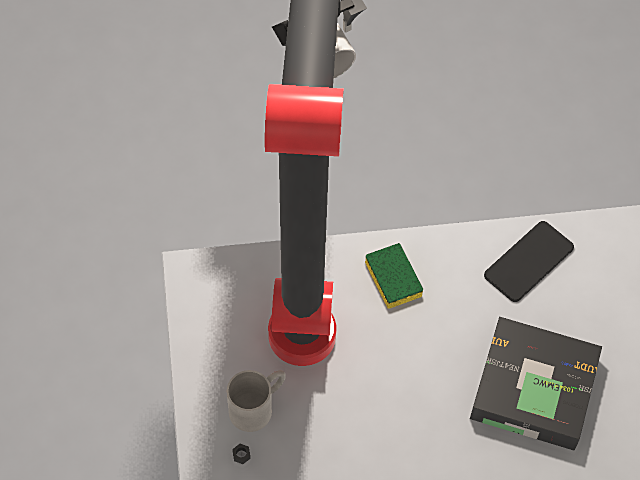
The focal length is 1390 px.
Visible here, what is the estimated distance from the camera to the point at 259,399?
7.183 feet

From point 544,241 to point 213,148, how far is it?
46.72 inches

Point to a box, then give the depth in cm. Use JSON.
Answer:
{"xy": [536, 383], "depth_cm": 216.6}

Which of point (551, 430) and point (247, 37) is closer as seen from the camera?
point (551, 430)

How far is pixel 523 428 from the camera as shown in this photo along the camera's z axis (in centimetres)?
214.9

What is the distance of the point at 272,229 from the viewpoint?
3.207 m

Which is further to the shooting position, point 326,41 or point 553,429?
point 553,429

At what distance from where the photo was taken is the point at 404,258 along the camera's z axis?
7.542 feet

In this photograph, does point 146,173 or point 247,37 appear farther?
point 247,37

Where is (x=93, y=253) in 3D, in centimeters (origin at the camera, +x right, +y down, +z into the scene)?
(-51.8, 3.1, 316.7)

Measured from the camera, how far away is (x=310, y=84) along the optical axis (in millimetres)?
1692

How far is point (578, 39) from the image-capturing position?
11.506ft

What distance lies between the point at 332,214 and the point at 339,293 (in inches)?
37.40

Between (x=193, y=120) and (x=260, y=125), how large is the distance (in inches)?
6.42

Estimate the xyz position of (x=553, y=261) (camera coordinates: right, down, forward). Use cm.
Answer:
(39.1, 3.6, 232.1)

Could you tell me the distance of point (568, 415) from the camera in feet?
7.018

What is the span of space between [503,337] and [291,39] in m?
0.683

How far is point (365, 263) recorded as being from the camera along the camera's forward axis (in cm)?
232.0

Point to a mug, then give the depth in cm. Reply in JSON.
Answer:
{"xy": [252, 398], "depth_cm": 219.0}
